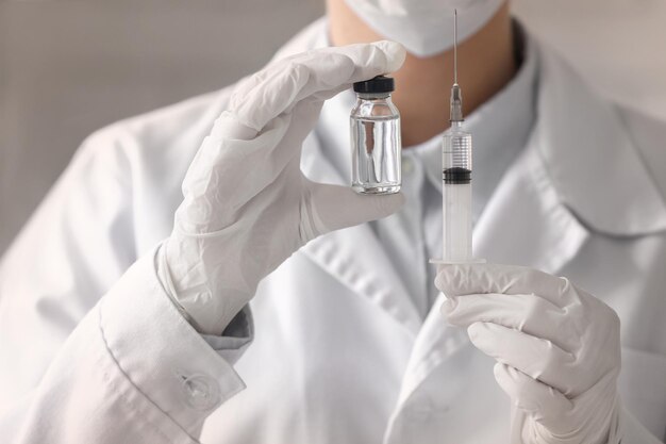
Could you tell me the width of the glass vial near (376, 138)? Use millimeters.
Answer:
24 mm
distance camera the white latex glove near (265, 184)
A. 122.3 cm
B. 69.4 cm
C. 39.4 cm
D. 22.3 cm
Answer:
B.
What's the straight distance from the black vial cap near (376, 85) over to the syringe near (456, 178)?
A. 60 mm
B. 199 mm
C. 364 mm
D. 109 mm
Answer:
A.
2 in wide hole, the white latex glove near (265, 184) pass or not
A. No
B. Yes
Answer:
A.
